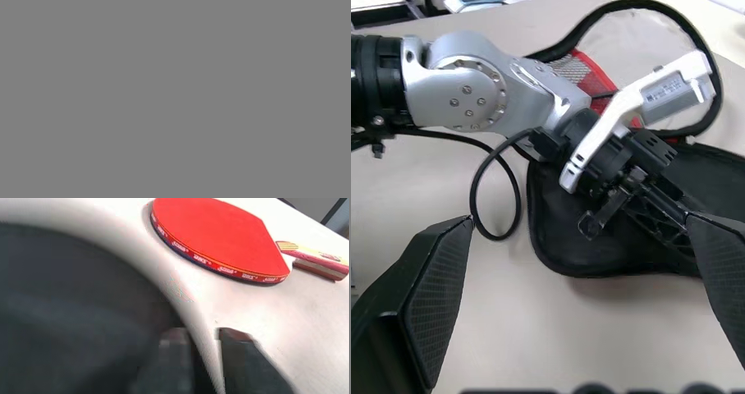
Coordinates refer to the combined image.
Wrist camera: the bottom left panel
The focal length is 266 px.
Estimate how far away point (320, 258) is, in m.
0.356
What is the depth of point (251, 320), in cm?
24.4
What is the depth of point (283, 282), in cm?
32.1
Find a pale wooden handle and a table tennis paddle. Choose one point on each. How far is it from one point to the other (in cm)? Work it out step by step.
Pale wooden handle: pixel (315, 261), depth ≈ 35.6 cm
Table tennis paddle: pixel (213, 235), depth ≈ 30.6 cm
Difference across the image ≈ 14.6 cm
Depth difference = 35.6 − 30.6 = 5.0 cm
Total distance = √(difference across the image² + depth difference²) = √(14.6² + 5.0²) = 15.4 cm
